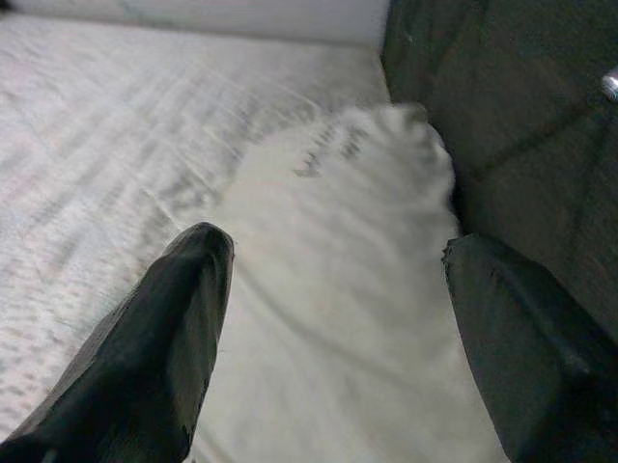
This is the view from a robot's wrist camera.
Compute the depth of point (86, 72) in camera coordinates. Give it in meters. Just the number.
0.99
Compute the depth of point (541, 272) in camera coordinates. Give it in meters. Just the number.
0.08
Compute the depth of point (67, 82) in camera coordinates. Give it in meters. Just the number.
0.95
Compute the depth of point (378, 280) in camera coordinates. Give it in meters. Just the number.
0.32
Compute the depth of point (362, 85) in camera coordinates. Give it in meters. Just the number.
1.03
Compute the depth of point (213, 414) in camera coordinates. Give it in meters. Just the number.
0.27
